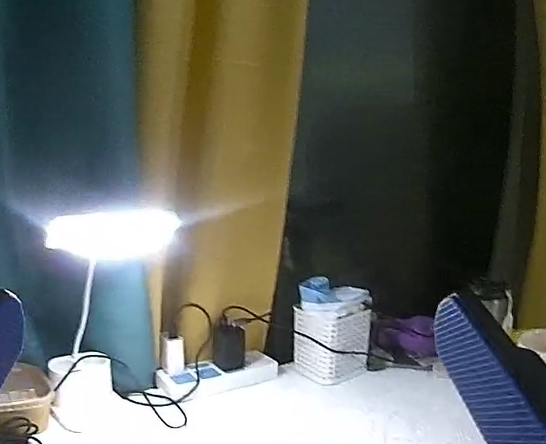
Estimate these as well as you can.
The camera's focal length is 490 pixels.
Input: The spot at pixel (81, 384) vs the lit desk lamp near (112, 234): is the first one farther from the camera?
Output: Yep.
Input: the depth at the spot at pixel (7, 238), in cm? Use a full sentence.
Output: The spot at pixel (7, 238) appears at a camera distance of 54.9 cm.
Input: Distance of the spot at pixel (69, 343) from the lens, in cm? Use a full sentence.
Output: Measured from the camera, the spot at pixel (69, 343) is 62.3 cm away.
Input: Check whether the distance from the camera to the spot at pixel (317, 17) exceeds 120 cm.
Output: Nope.
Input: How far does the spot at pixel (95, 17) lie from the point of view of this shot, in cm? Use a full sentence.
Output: The spot at pixel (95, 17) lies at roughly 48.7 cm from the camera.
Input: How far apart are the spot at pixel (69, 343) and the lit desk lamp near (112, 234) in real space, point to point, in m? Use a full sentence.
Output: The segment joining the spot at pixel (69, 343) and the lit desk lamp near (112, 234) has a length of 0.228 m.
